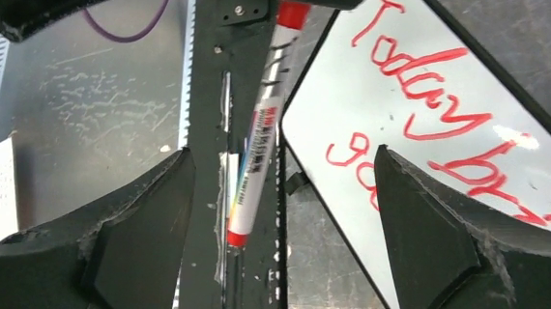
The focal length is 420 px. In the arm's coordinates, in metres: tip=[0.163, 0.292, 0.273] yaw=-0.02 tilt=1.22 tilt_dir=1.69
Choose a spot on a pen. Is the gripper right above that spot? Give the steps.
Pen: pixel (293, 11)
Spot straight below the gripper: (386, 212)
Offset right in the image ~ 0.005 m, ignoring height (the point only appears left of the landing spot because of the viewpoint)
Offset up in the image ~ 0.055 m
Image right, in the arm's axes = (cos(yaw), sin(yaw)) = (cos(-0.02), sin(-0.02)) = (1.000, -0.020)
Image up, in the arm's axes = (-sin(yaw), cos(yaw)) = (0.020, 1.000)
Move = offset right * image right + offset up * image up = 0.005 * (1.000, -0.020) + 0.055 * (0.020, 1.000) = (0.006, 0.055) m
New position = tip + move = (0.163, 0.292) + (0.006, 0.055) = (0.169, 0.347) m
Distance to move = sqrt(0.006**2 + 0.055**2) = 0.055 m
Lined up (within 0.02 m)? 0.055 >= 0.02, so no
